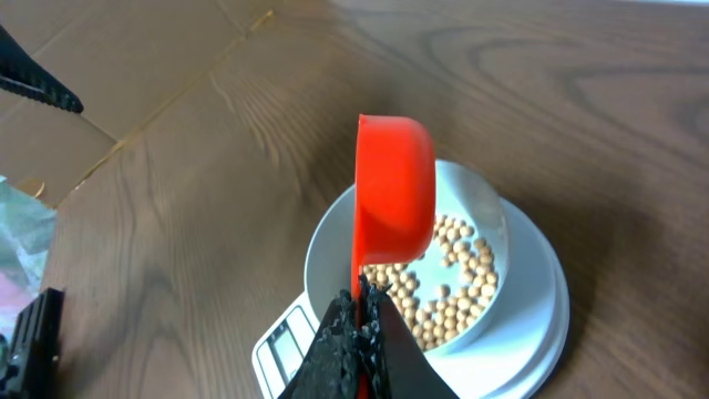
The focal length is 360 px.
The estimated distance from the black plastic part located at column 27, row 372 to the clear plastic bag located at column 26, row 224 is 55.3 centimeters.
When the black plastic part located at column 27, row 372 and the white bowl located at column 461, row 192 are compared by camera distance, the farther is the black plastic part.
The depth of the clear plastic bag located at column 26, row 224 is 81.3 centimeters.
